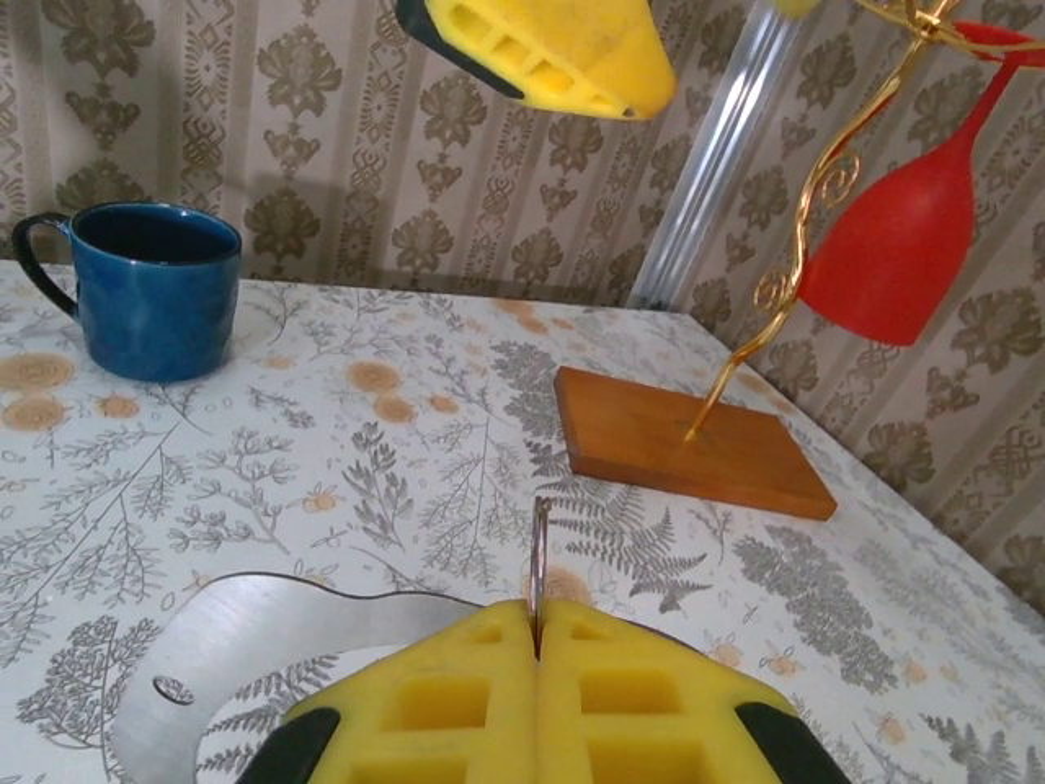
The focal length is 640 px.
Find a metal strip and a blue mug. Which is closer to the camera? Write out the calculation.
Metal strip: pixel (768, 36), depth: about 68.0 cm
Blue mug: pixel (154, 265), depth: about 34.7 cm
Compare the depths: 34.7 < 68.0
Closer: blue mug
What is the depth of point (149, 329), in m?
0.368
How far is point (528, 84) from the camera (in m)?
0.160
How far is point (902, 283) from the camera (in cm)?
37.7
